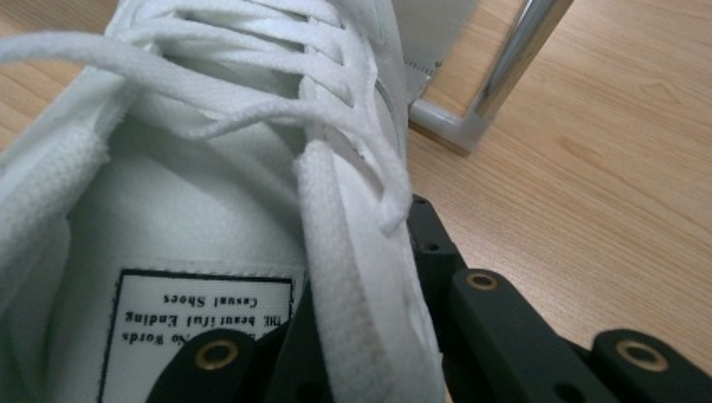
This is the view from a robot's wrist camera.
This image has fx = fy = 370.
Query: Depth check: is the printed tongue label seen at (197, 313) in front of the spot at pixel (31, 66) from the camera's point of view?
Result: yes
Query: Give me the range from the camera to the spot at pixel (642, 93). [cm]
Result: Approximately 19.5 centimeters.
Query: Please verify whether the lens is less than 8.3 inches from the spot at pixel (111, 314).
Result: yes
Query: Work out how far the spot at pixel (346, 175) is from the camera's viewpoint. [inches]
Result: Roughly 3.1 inches from the viewpoint.
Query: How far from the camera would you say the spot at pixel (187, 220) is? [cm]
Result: Roughly 9.8 centimeters from the viewpoint.
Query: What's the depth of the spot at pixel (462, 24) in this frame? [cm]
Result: 20.1 centimeters.
